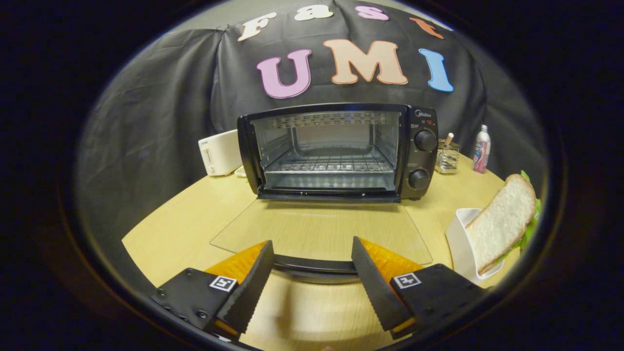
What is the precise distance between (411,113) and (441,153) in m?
0.291

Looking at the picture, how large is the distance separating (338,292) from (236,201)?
1.002ft

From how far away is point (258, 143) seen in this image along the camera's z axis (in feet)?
0.887

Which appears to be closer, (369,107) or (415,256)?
(415,256)

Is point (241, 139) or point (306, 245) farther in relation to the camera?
point (241, 139)

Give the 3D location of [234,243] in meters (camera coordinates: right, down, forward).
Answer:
(-0.127, 0.110, 0.206)

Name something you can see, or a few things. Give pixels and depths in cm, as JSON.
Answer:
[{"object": "dark door handle", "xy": [312, 265], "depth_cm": 13.5}, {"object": "counter", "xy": [194, 214], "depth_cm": 28.0}]

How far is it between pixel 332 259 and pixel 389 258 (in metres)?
0.098

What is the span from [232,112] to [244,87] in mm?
182

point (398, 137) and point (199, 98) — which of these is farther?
point (199, 98)

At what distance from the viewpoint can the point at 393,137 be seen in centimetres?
24.9

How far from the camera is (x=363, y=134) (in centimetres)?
41.6

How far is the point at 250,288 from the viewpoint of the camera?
0.070 metres

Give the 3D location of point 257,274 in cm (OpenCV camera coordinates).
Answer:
(-4.1, 7.4, 8.9)

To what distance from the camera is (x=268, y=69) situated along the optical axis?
576mm

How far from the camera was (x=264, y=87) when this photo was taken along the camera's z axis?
62.9 centimetres

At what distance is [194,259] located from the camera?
16.3 centimetres

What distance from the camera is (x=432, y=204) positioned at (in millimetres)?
260
